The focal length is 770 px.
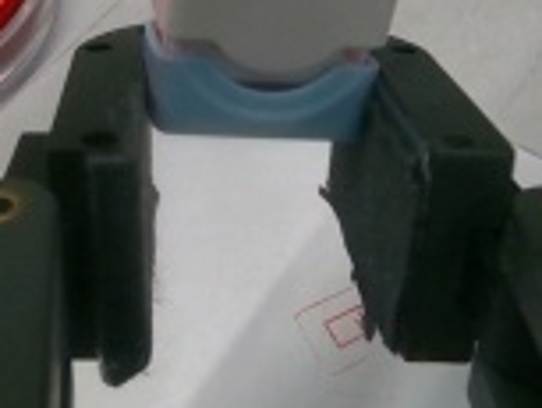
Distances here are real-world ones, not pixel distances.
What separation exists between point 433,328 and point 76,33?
12.8cm

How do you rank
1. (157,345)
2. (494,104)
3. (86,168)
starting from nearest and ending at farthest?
(86,168)
(157,345)
(494,104)

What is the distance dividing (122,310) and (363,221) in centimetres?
3.3

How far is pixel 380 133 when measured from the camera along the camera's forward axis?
0.301 ft

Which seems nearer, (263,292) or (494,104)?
(263,292)

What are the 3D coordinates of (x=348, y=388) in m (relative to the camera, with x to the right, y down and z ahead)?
(0.013, 0.033, 0.141)

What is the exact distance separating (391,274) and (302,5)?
3.3 cm

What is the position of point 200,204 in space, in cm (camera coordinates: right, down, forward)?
(-1.5, 0.0, 15.9)

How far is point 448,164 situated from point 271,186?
84 millimetres

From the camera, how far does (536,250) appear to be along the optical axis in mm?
75

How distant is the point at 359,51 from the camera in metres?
0.090

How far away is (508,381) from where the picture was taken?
3.30 inches

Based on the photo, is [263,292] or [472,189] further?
[263,292]

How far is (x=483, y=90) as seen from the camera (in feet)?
0.567

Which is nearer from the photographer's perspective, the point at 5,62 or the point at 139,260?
the point at 139,260

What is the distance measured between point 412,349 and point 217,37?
0.042 m

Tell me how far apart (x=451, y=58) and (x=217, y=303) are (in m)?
0.078

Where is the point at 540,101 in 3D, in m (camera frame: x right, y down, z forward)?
(0.057, -0.022, 0.171)

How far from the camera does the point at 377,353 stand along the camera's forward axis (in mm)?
144

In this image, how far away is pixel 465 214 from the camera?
3.27 inches

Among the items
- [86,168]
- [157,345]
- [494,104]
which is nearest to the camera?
[86,168]

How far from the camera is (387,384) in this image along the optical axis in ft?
0.462

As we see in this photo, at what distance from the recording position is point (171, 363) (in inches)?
5.62
